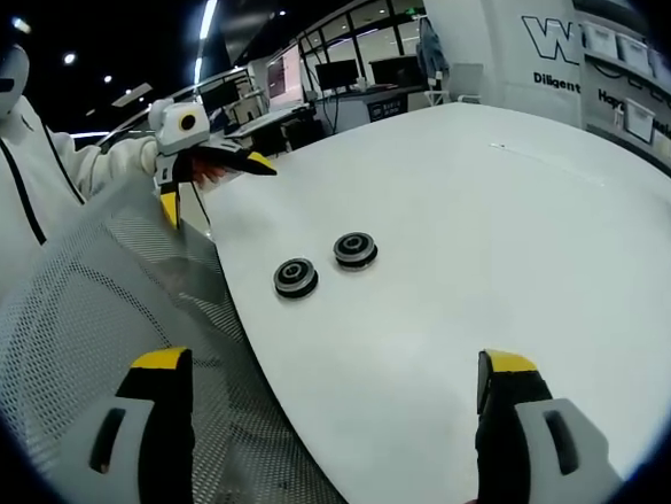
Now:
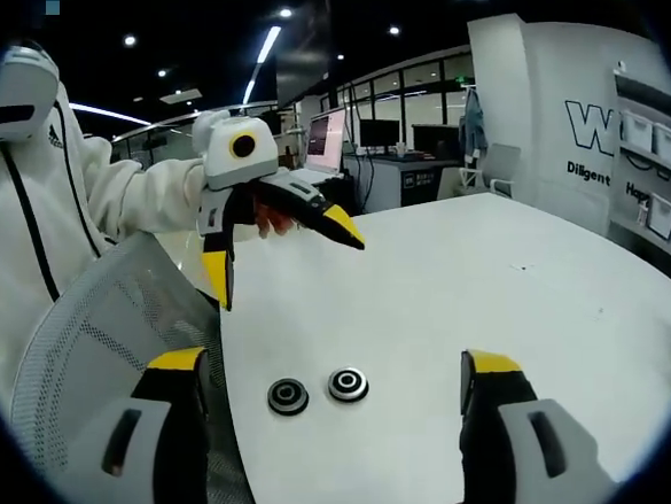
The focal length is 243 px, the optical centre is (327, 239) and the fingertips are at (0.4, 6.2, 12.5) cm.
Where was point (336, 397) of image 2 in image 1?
[345, 263]
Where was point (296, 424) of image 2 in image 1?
[307, 304]
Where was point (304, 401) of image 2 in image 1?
[313, 274]
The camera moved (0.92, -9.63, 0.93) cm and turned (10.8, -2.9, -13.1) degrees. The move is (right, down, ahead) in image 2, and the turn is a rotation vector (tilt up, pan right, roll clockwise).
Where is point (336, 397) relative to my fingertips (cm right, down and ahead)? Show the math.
Match in image 1: (345, 263)
Lens distortion: too large to triangulate
Depth by eye ≈ 22.0 cm
Right of the camera ≈ 1.0 cm
Down from the camera ≈ 16.8 cm
From the fingertips = (right, down, depth) − fingertips = (1.0, 16.8, 22.0) − (0.4, 6.2, 12.5) = (0.6, 10.6, 9.5) cm
Would closing now pinch that exact spot? no
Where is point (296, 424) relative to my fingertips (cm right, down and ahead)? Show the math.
Match in image 1: (307, 304)
Lens distortion: too large to triangulate
Depth by eye ≈ 20.1 cm
Right of the camera ≈ -3.2 cm
Down from the camera ≈ 19.4 cm
From the fingertips = (right, down, depth) − fingertips = (-3.2, 19.4, 20.1) − (0.4, 6.2, 12.5) = (-3.6, 13.2, 7.6) cm
Would closing now pinch that exact spot? no
